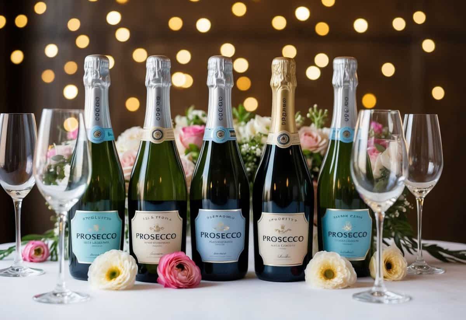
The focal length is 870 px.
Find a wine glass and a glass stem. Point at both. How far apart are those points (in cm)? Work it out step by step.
Wine glass: pixel (62, 180), depth ≈ 102.2 cm
Glass stem: pixel (379, 254), depth ≈ 103.7 cm
Difference in the image plane ≈ 38.6 cm
Depth difference = 103.7 − 102.2 = 1.5 cm
Distance = √(difference in the image plane² + depth difference²) = √(38.6² + 1.5²) = 38.6 cm
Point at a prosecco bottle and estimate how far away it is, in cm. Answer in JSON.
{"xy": [157, 180], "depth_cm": 124.4}
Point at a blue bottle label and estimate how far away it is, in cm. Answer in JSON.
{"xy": [94, 233], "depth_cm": 116.1}
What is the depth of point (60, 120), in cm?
102.2
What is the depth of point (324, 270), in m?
1.12
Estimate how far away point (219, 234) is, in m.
1.15
